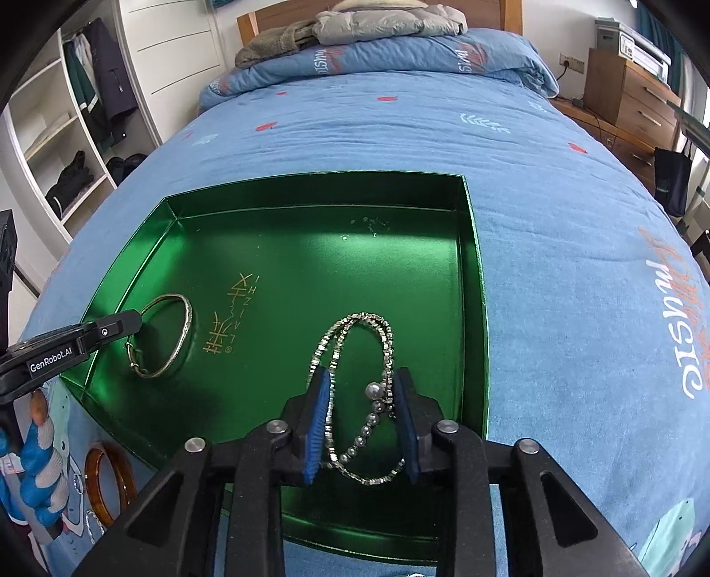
Q: Between point (297, 416) and point (353, 221), what's closest to the camera? Reply in plain English.
A: Between point (353, 221) and point (297, 416), the nearer to the camera turns out to be point (297, 416).
Q: How far off is point (339, 359) from whoever took this picture? Round it. Reply in plain English.
A: The camera sees point (339, 359) at a depth of 14 cm.
Q: Could you tell me how far apart point (369, 370) and point (297, 416) really are? Round it. Reply in plain English.
A: A string stretched from point (369, 370) to point (297, 416) would measure 6 cm.
Q: Which object has the greater depth, point (325, 290) or point (425, 208)? Reply in plain English.
A: For point (325, 290) versus point (425, 208), the deeper object is point (425, 208).
Q: What's the depth to point (369, 370)? Round it. Reply in plain English.
A: From the lens, point (369, 370) is about 14 cm away.
